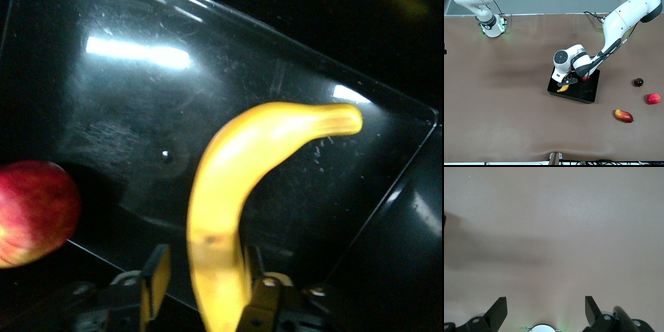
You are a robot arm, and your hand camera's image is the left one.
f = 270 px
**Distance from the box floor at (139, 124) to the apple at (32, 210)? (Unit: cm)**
8.7 centimetres

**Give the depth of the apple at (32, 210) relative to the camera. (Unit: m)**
0.160 metres

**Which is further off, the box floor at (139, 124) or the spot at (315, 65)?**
The box floor at (139, 124)

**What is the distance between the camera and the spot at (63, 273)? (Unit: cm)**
21.0 centimetres

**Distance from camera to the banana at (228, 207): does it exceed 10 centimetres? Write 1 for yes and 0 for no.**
1

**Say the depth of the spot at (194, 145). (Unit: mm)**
193 millimetres

